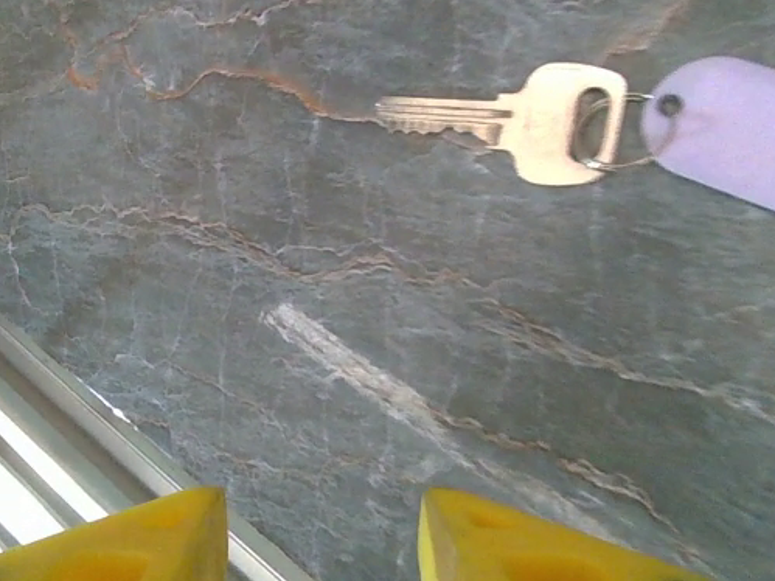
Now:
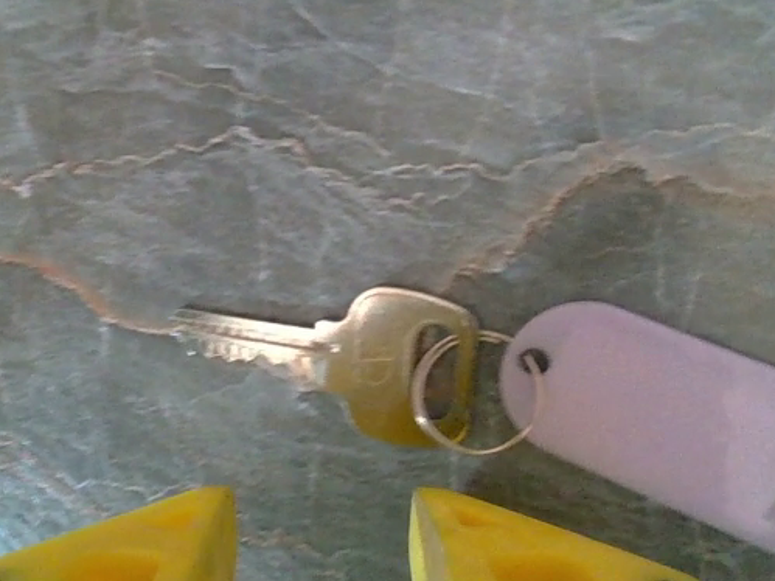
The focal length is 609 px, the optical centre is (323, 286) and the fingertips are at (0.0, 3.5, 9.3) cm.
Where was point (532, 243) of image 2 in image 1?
[672, 25]
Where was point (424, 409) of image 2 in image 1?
[578, 157]
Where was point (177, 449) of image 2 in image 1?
[367, 212]
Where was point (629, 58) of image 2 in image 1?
out of view
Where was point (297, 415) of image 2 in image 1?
[471, 174]
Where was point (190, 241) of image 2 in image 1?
[397, 47]
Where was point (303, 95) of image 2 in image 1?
out of view
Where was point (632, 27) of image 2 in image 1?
out of view
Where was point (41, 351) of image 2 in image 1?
[258, 145]
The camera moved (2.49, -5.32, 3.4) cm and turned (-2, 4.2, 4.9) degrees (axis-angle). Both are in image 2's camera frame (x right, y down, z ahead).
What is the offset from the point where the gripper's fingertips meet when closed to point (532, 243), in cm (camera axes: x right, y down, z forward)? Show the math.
Match in image 1: (672, 25)
Lens distortion: small
Corrected for the turn = (672, 25) rotated by (2, -4.2, -4.9) degrees = (597, -17)
Shift in y = -17 - 243 = -260 px
Pixels from centre = -17 - 286 = -303 px
Depth = (focal length * move down - pixels from centre * move ahead) / shift = (609 * (-5.32) - (-303) * 3.4) / (-260) = (-3239.88 - (-1030.2)) / (-260) = -2209.68 / (-260) = 8.5 cm
Right of the camera = (x - centre x) * depth / focal length = (532 - 323) * 8.5 / 609 = 2.9 cm
Down from the camera = (y - centre y) * depth / focal length = (243 - 286) * 8.5 / 609 = -0.6 cm
Offset = (right, down, depth) - fingertips = (2.9, -0.6, 8.5) - (0.0, 3.5, 9.3) = (2.9, -4.1, -0.8) cm
Between the fingers? no
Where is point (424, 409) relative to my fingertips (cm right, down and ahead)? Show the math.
Match in image 1: (578, 157)
Lens distortion: small
Corrected for the turn = (578, 157) rotated by (2, -4.2, -4.9) degrees = (516, 119)
Shift in y = 119 - 409 = -290 px
Pixels from centre = 119 - 286 = -167 px
Depth = (focal length * move down - pixels from centre * move ahead) / shift = (609 * (-5.32) - (-167) * 3.4) / (-290) = (-3239.88 - (-567.8)) / (-290) = -2672.08 / (-290) = 9.2 cm
Right of the camera = (x - centre x) * depth / focal length = (424 - 323) * 9.2 / 609 = 1.5 cm
Down from the camera = (y - centre y) * depth / focal length = (409 - 286) * 9.2 / 609 = 1.9 cm
Offset = (right, down, depth) - fingertips = (1.5, 1.9, 9.2) - (0.0, 3.5, 9.3) = (1.5, -1.6, -0.1) cm
Between the fingers? maybe
